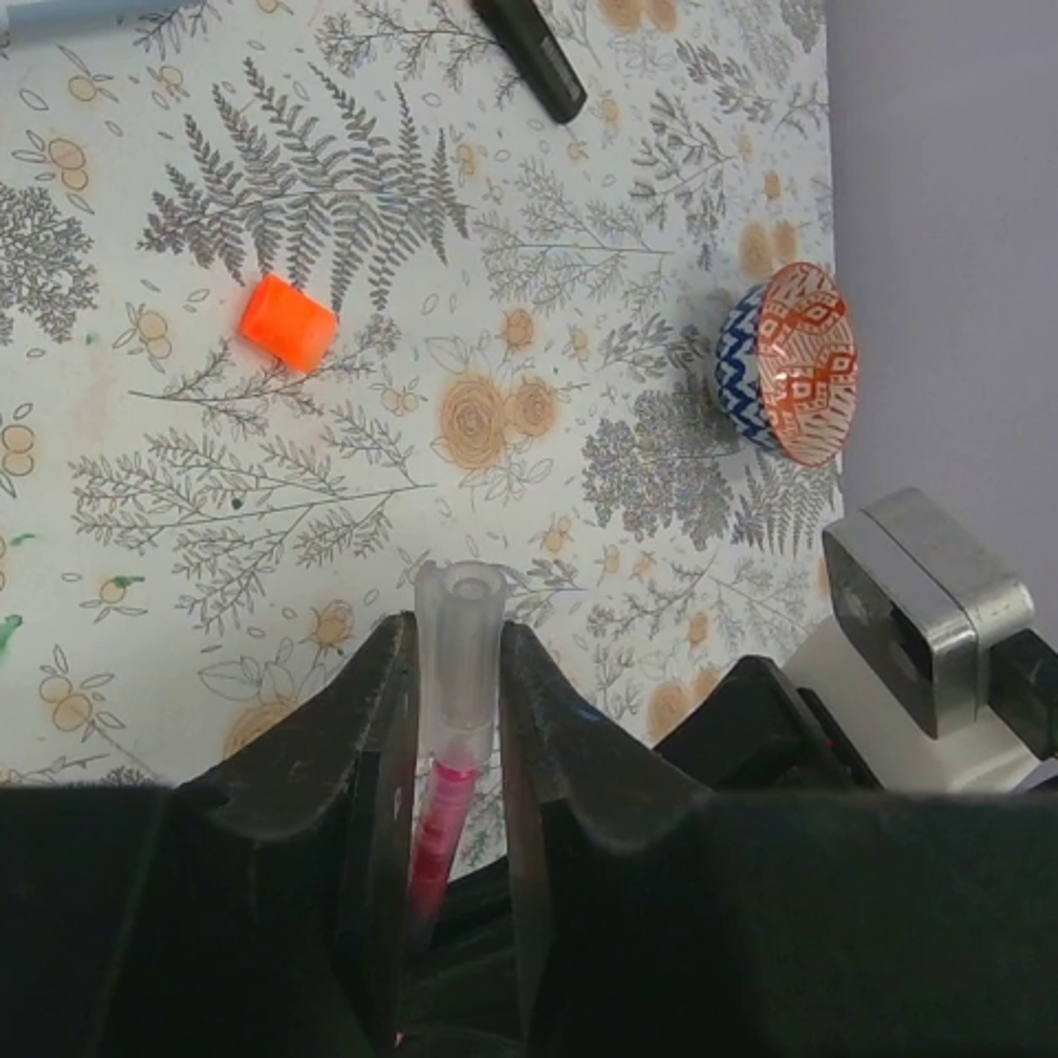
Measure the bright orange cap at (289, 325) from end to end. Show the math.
Real size ~ 3.5 cm
Endpoints: (248, 298), (328, 352)
Size in pixels = sqrt((328 - 248)**2 + (352 - 298)**2) = 97 px
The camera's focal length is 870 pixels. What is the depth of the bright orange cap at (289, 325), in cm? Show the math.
Distance from the camera = focal length * real size / size in pixels = 870 * 3.5 / 97 = 31.4 cm
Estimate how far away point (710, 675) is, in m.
0.536
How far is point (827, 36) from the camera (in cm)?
65.4
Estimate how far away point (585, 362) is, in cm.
45.4
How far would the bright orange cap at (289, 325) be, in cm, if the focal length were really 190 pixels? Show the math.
Distance from the camera = focal length * real size / size in pixels = 190 * 3.5 / 97 = 6.9 cm
